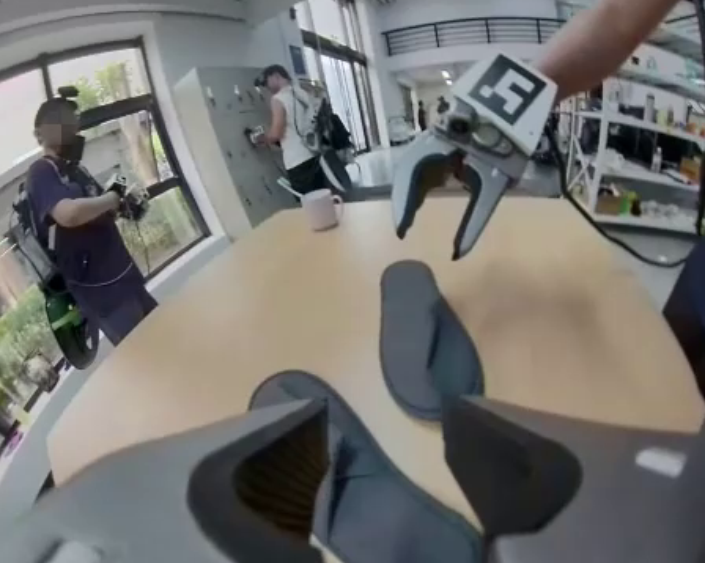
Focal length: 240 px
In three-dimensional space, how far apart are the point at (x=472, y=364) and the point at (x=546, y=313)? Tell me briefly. Around 0.134 m.
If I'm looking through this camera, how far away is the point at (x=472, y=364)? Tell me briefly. Close to 0.208 m.
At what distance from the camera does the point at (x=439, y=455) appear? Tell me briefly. Approximately 0.163 m.
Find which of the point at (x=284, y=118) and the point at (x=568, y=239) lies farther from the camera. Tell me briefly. the point at (x=284, y=118)
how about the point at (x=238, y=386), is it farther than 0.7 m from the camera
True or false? false
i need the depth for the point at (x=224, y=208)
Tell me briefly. Roughly 2.043 m.
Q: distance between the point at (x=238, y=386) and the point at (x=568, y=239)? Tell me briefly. Around 0.601 m, point to point.
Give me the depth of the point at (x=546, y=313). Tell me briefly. Approximately 0.238 m.
